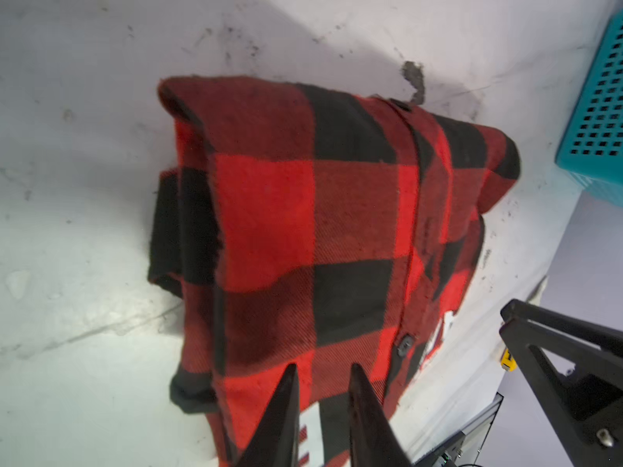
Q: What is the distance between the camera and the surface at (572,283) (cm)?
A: 54.9
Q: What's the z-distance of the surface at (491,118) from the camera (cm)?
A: 24.0
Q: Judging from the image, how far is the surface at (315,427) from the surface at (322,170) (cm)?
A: 12.6
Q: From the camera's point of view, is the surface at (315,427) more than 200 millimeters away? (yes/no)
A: no
